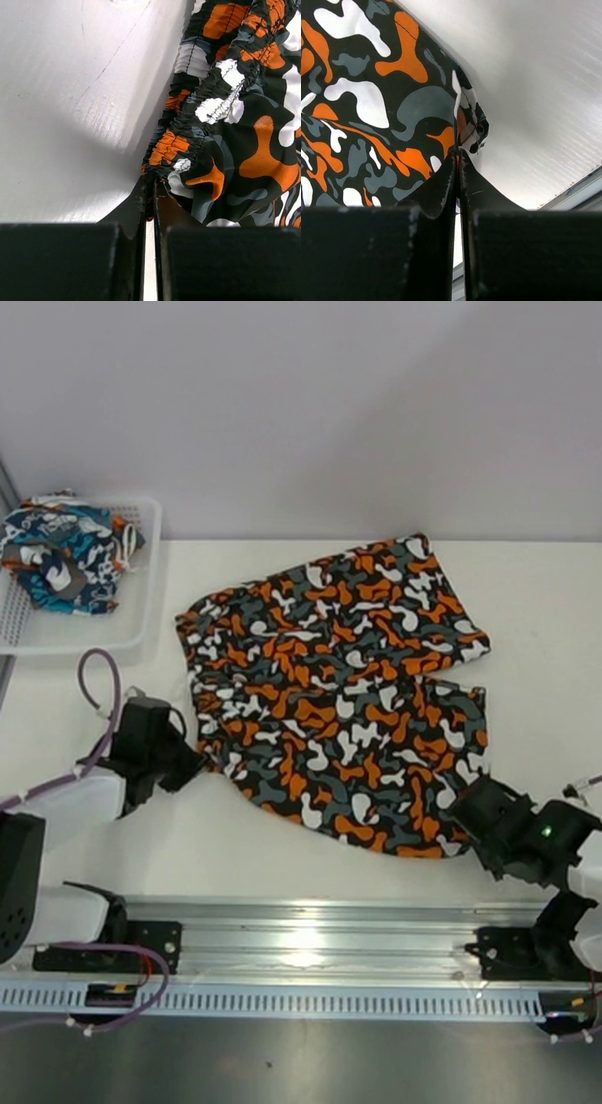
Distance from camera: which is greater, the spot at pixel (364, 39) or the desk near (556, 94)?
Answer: The spot at pixel (364, 39).
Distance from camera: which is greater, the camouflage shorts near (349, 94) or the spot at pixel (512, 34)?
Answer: The camouflage shorts near (349, 94).
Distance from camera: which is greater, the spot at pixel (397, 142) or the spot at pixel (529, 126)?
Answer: The spot at pixel (397, 142).
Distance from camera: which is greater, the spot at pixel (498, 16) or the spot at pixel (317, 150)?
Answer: The spot at pixel (317, 150).
